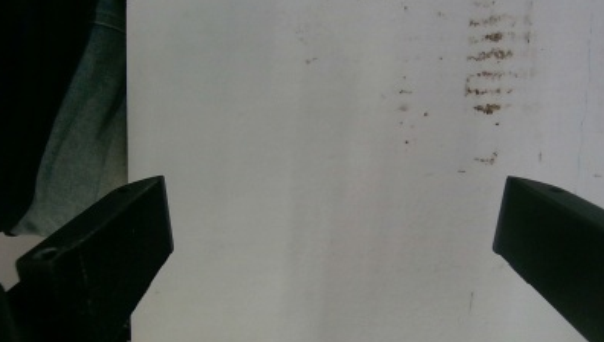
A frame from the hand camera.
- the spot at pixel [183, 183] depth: 223 millimetres
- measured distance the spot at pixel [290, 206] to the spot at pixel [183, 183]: 73 millimetres
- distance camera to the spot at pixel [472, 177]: 217 millimetres
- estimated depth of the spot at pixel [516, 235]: 90 millimetres
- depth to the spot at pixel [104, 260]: 66 millimetres
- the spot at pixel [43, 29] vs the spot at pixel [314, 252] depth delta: 52 millimetres
